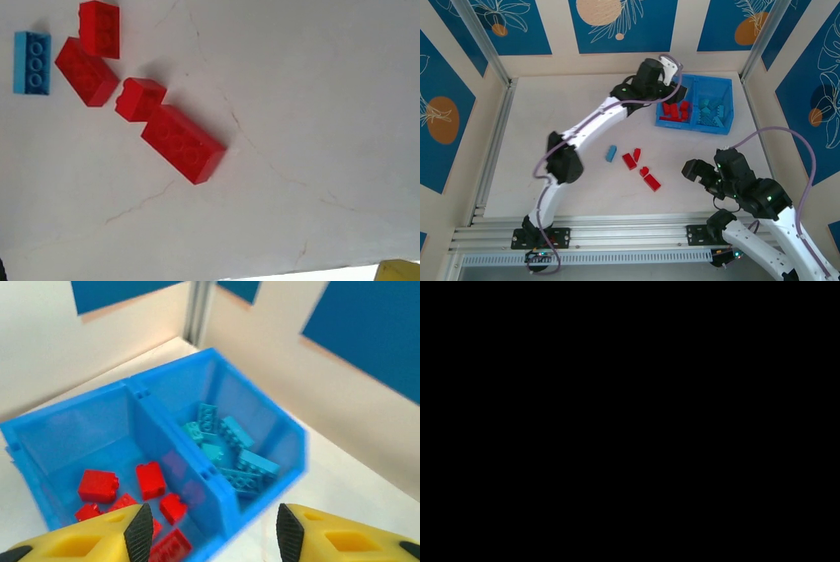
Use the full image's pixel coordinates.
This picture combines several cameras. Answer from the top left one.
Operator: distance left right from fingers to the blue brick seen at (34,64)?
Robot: 15.9 centimetres to the left
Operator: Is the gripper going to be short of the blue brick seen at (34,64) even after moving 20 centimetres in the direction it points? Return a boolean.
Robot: True
